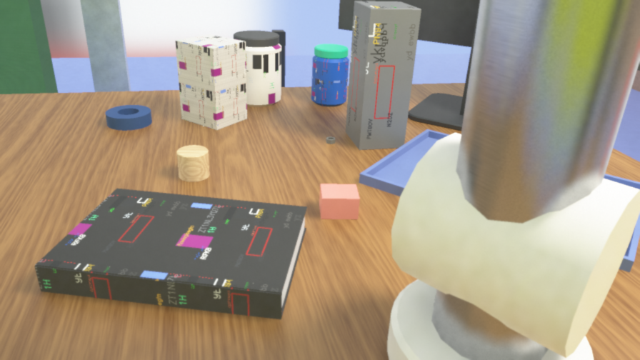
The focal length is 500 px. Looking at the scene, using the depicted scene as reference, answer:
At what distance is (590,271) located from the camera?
251 mm

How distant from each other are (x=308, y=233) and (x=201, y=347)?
0.593 ft

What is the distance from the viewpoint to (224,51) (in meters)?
0.746

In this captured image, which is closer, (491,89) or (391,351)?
(491,89)

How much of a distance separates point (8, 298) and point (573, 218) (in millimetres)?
426

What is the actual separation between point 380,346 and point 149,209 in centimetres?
26.6

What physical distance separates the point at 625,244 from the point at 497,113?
13.7 centimetres

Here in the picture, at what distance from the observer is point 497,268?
28.2cm

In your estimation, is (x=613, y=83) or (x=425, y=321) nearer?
(x=613, y=83)

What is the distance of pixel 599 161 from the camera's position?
0.859ft

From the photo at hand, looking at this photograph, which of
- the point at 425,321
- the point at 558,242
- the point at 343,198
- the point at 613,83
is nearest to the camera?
the point at 613,83

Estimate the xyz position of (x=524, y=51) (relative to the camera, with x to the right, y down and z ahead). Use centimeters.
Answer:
(9.7, -6.1, 23.8)

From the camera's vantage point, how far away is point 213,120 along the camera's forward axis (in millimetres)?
777

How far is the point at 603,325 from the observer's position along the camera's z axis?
1.371 feet

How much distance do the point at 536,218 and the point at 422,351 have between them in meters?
0.123

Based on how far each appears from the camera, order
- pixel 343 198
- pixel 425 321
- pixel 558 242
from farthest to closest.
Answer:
pixel 343 198
pixel 425 321
pixel 558 242

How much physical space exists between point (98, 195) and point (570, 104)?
0.509 m

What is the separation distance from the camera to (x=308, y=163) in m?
0.683

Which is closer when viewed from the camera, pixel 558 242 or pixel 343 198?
pixel 558 242

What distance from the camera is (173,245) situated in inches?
17.67

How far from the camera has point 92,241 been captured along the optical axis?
17.66 inches

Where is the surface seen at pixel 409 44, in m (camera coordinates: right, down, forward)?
(0.121, -0.183, 0.679)

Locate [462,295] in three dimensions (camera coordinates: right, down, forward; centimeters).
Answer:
(8.8, 7.2, 31.2)
